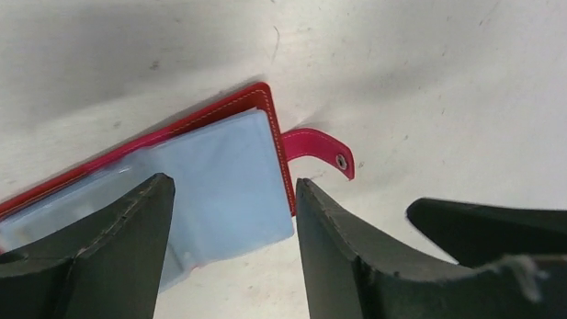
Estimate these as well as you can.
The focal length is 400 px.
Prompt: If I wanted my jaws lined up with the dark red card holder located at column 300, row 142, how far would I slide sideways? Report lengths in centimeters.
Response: Best guess: 3.8 cm to the right.

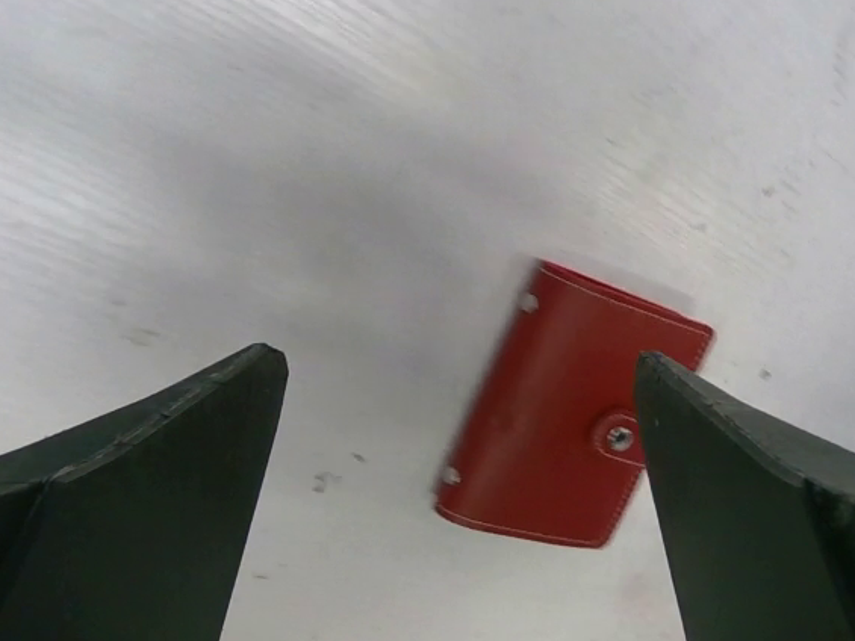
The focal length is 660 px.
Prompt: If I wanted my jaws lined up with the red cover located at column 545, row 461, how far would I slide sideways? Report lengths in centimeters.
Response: Best guess: 3.1 cm to the right.

